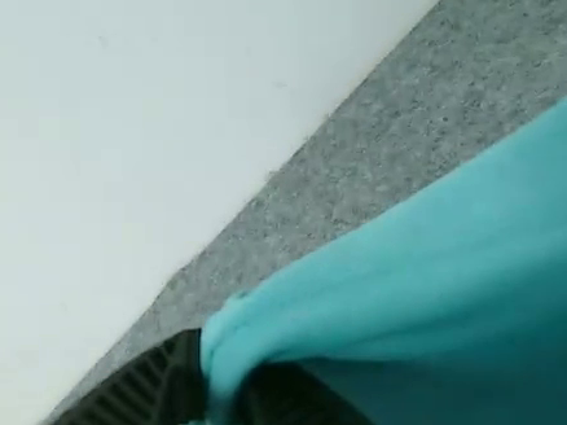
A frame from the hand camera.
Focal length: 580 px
The point at column 264, row 369 and the point at column 306, row 91: distance, in inches? Tell me briefly. Roughly 12.8 inches.
Report the depth value at the point at column 469, row 49. (in inches) Answer in a sentence. That's 14.9 inches.
Range to the point at column 306, row 91, in inches? Tell me briefly. About 16.7 inches from the camera.
Do you think the point at column 264, row 369 or the point at column 105, row 264 is closer to the camera? Answer in a sentence. It's the point at column 264, row 369.
Is the separation between the point at column 398, row 152 and the camera under 20 inches? (Y/N) Y
Find the distance between the point at column 143, row 30 and the camera. (in inches) Answer in a sentence. I'd estimate 14.4 inches.
